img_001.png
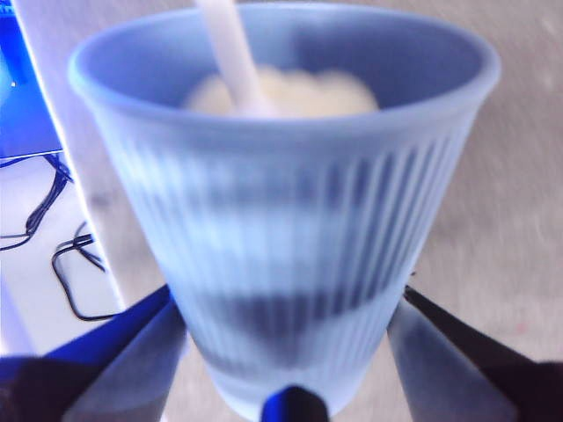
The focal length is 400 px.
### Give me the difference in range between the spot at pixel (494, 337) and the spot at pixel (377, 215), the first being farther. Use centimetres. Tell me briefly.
By about 21.5 cm.

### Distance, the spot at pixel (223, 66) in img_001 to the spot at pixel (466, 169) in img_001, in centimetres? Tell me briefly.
Around 14.8 cm.

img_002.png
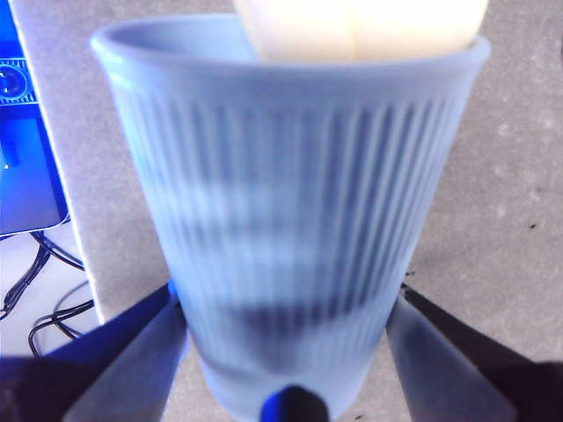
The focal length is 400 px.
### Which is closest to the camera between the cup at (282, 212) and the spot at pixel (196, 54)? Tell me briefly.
That's the cup at (282, 212).

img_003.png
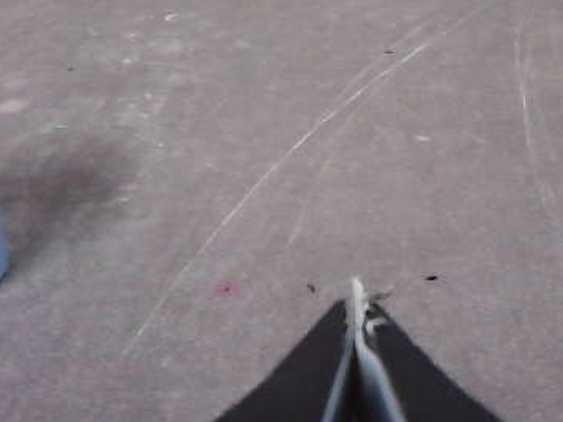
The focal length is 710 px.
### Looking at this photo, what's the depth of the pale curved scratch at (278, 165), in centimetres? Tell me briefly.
The depth is 38.5 cm.

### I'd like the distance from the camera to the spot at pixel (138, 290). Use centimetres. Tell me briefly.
Roughly 31.6 cm from the viewpoint.

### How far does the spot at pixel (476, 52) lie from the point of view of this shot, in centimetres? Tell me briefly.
Somewhere near 47.9 cm.

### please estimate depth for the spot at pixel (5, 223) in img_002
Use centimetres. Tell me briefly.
Maybe 67.3 cm.

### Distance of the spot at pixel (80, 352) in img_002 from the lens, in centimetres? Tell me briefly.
Estimated at 7.2 cm.

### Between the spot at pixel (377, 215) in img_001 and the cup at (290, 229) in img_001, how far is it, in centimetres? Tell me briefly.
They're about 1.6 cm apart.

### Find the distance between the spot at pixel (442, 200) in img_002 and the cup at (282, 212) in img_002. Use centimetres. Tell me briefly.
That's roughly 17.1 cm.

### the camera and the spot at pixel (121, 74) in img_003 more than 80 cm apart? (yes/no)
No.

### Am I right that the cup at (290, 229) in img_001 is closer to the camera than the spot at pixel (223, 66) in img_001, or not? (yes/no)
Yes.

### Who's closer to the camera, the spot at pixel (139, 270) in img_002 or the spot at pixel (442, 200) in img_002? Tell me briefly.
Going with the spot at pixel (139, 270) in img_002.

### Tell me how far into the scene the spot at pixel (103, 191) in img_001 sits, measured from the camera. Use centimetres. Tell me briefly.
Depth: 15.9 cm.

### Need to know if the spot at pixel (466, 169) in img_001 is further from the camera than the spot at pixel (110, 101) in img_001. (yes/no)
Yes.

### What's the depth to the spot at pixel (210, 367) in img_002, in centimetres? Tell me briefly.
I'd say 5.7 cm.

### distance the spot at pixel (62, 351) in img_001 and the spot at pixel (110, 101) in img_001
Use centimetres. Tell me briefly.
~4.6 cm

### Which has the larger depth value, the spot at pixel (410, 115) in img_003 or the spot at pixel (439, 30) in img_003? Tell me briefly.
That would be the spot at pixel (439, 30) in img_003.

